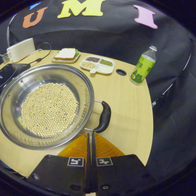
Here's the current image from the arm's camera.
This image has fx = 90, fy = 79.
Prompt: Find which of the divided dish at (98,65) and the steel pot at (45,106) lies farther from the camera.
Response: The divided dish.

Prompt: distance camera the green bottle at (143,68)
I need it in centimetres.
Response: 29.4 centimetres.

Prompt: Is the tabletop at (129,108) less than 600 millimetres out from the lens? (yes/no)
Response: Yes.

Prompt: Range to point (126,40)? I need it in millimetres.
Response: 463 millimetres.

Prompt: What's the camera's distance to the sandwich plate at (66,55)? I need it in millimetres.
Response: 389 millimetres.

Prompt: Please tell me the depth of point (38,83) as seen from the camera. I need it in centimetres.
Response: 25.0 centimetres.

